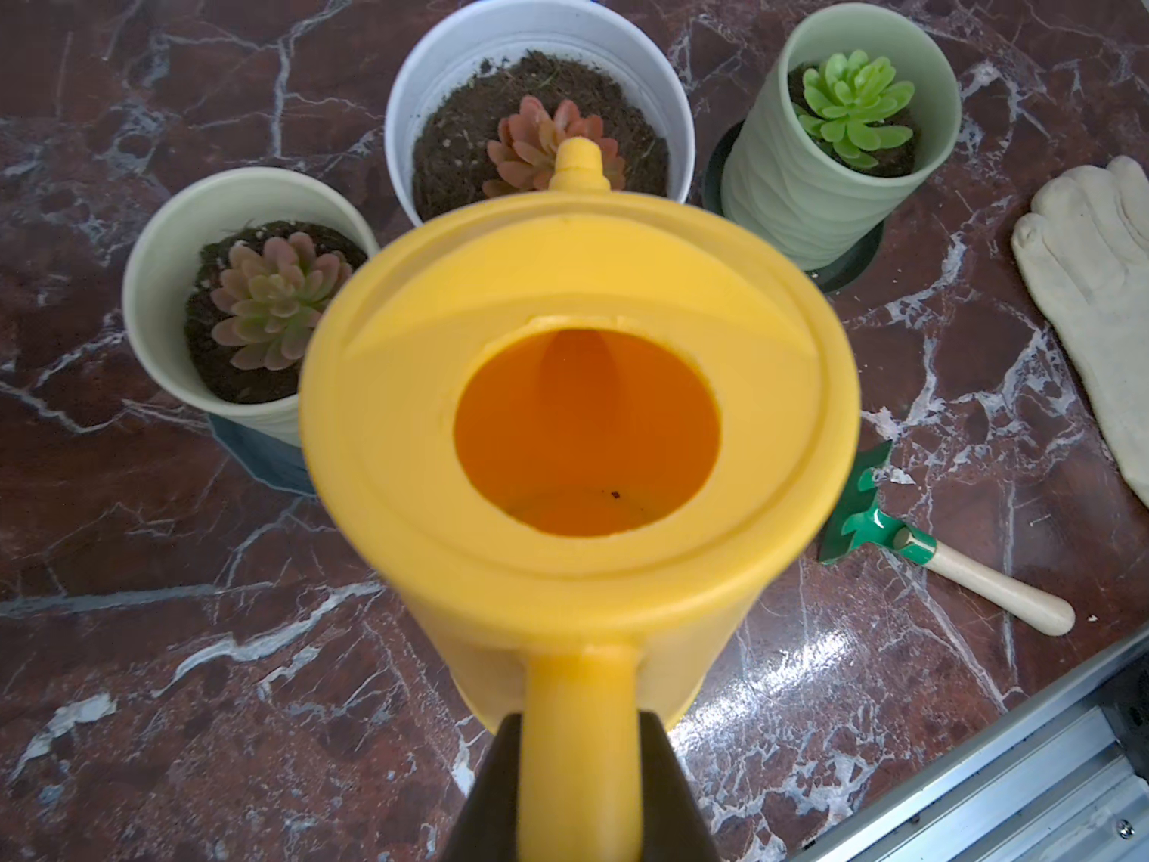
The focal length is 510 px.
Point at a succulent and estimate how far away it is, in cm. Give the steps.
Pixel: (856, 96)
Endpoints: (821, 70), (897, 146)
Span in the image = sqrt((897 - 821)**2 + (146 - 70)**2) = 107 px
Physical span ~ 5.6 cm
Distance = focal length * physical span / span in the image = 510 * 5.6 / 107 = 26.7 cm
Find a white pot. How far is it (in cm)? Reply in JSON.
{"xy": [231, 199], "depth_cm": 22.6}
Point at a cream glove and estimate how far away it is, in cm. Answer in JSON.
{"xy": [1128, 329], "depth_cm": 36.5}
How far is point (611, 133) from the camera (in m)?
0.241
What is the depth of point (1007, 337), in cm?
36.2
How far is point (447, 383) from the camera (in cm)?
8.2
